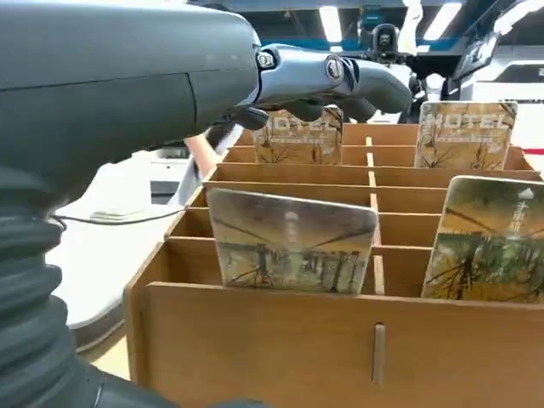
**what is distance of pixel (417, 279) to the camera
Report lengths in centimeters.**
15.6 centimeters

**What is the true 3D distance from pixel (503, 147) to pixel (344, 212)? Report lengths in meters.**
0.153 meters

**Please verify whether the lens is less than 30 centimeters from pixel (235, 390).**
yes

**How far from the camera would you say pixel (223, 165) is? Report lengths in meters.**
0.242 meters

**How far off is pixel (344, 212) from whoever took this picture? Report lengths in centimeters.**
11.4 centimeters

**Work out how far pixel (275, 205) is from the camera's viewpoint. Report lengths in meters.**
0.118 meters

